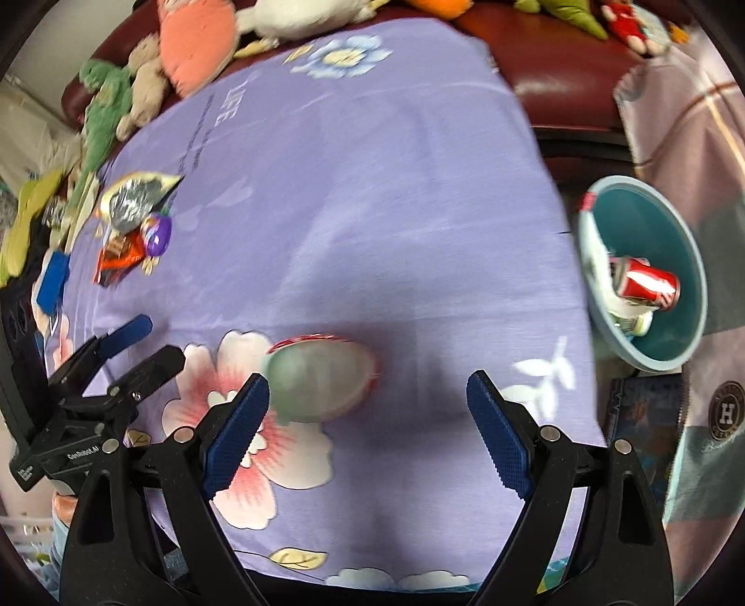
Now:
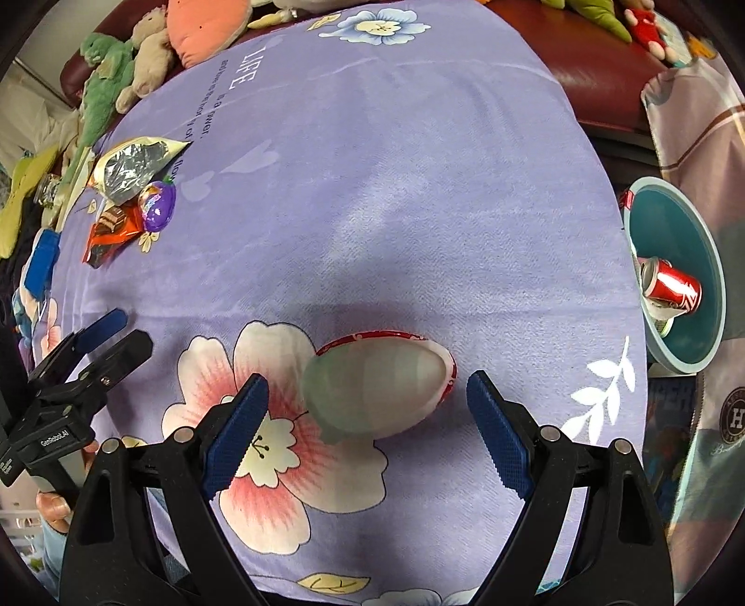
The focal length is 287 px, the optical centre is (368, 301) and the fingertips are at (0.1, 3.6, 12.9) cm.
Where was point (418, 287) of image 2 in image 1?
[357, 300]
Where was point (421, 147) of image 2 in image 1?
[363, 177]
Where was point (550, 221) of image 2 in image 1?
[480, 231]
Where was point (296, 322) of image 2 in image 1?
[263, 330]
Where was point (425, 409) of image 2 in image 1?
[357, 398]
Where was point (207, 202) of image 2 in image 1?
[197, 232]
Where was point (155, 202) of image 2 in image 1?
[154, 232]
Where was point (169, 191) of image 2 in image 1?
[165, 222]
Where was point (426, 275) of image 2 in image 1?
[364, 289]
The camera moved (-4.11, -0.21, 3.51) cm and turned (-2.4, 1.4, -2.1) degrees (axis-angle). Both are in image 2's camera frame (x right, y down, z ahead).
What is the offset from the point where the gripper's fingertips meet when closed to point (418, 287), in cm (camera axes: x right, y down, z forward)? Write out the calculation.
In image 1: (357, 300)
Lens distortion: small
Corrected for the turn = (357, 300) rotated by (2.4, -1.4, 2.1) degrees = (350, 287)
Disparity in x = 350 - 418 = -68 px
Pixels from centre = 350 - 368 = -18 px
Depth = (focal length * move right - pixels from centre * move ahead) / disparity = (287 * (-4.11) - (-18) * 3.51) / (-68) = (-1179.57 - (-63.18)) / (-68) = -1116.39 / (-68) = 16.4 cm
Right of the camera = (x - centre x) * depth / focal length = (418 - 368) * 16.4 / 287 = 2.9 cm
Down from the camera = (y - centre y) * depth / focal length = (287 - 301) * 16.4 / 287 = -0.8 cm
Offset = (right, down, depth) - fingertips = (2.9, -0.8, 16.4) - (0.1, 3.6, 12.9) = (2.8, -4.4, 3.5) cm
Would the fingertips close on that exact spot? no
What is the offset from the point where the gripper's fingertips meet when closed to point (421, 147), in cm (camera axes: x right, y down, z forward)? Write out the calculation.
In image 1: (363, 177)
Lens distortion: too large to triangulate
Depth ≈ 17.8 cm
Right of the camera ≈ 3.7 cm
Down from the camera ≈ -10.7 cm
Offset = (right, down, depth) - fingertips = (3.7, -10.7, 17.8) - (0.1, 3.6, 12.9) = (3.6, -14.3, 4.9) cm
Would the fingertips close on that exact spot? no
